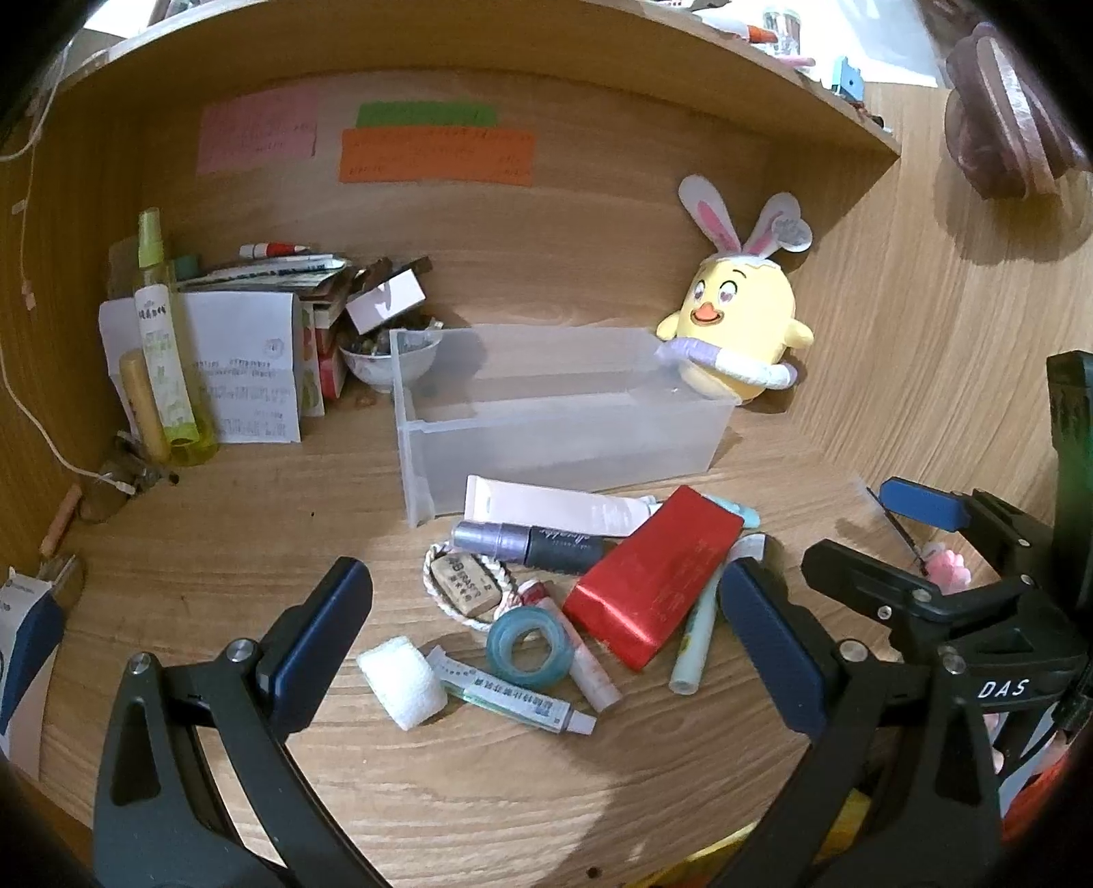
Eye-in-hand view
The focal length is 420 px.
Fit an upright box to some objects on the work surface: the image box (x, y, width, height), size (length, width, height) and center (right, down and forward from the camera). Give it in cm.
white bandage roll: [357, 636, 90, 94]; [3.2, 2.6, 3.7]; [-6.1, 10.6, 15.2] cm

